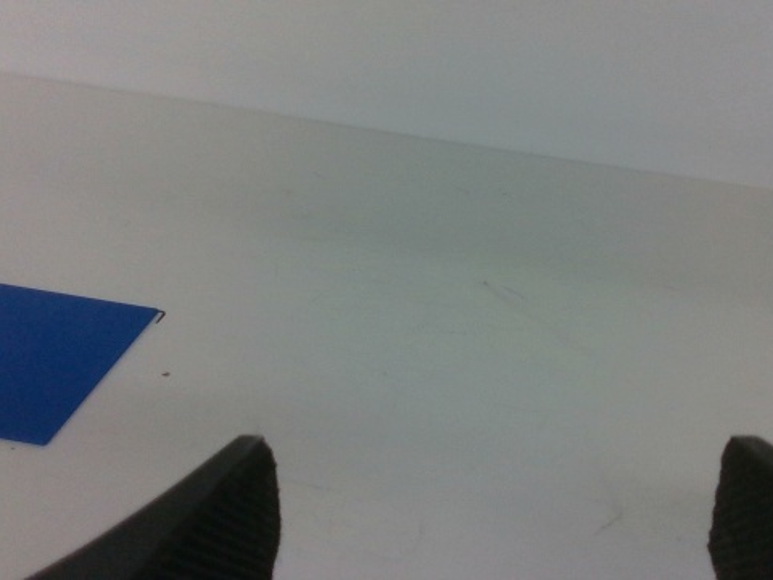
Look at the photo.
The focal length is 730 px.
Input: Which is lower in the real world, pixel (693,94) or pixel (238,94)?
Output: It's pixel (238,94).
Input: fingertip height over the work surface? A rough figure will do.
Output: The drop is 13 cm.
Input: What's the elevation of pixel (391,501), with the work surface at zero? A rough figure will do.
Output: It's 0 cm up.
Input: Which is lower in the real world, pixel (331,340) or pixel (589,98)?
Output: It's pixel (331,340).
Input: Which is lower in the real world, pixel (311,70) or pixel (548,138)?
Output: Pixel (548,138) is lower.
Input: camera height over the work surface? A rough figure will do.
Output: It's 22 cm up.
